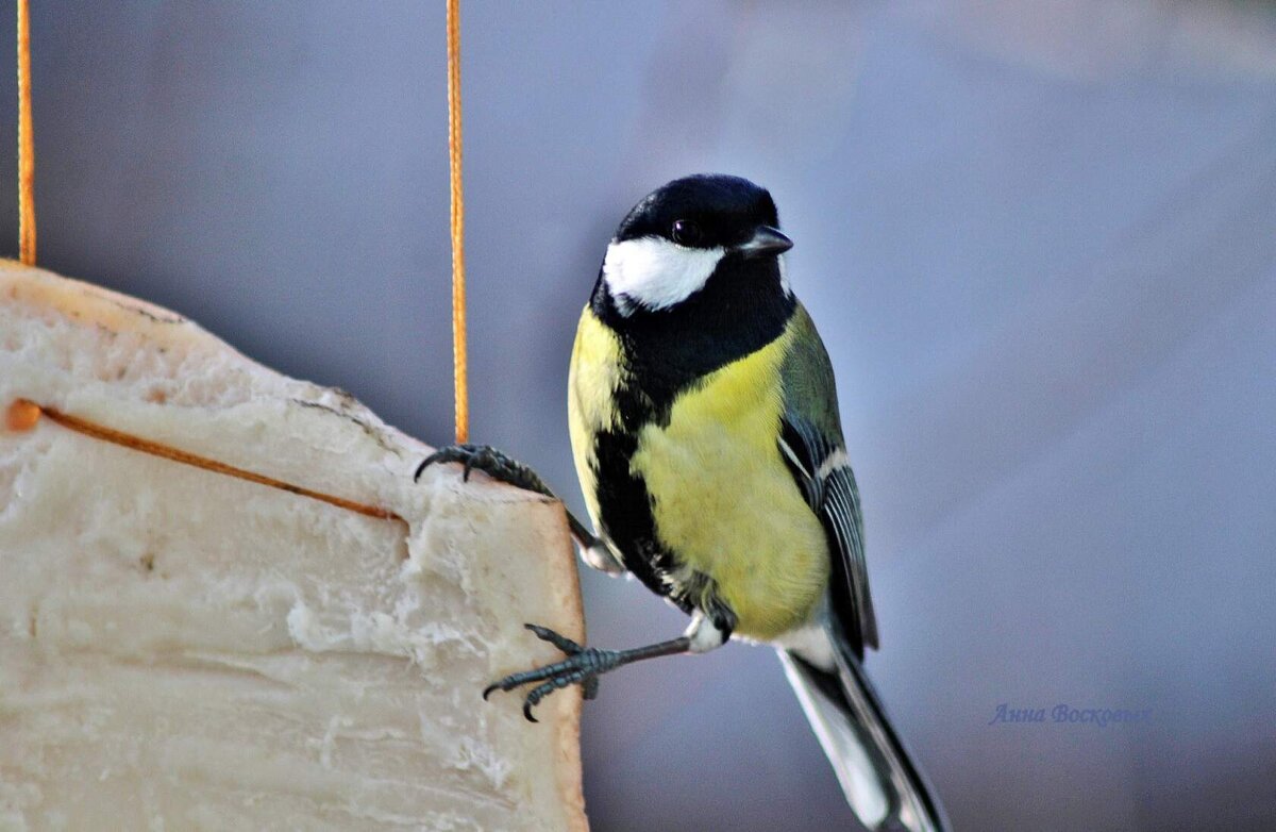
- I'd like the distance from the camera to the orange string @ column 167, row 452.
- 33.1 cm
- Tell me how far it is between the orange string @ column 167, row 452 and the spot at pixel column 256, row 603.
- 3.4 cm
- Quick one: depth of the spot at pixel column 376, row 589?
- 33.9 cm
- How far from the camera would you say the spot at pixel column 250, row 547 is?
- 34.0 cm
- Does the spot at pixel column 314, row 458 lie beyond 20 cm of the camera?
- Yes
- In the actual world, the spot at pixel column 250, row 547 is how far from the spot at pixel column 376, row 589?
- 2.6 cm
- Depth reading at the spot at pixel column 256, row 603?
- 34.0 cm
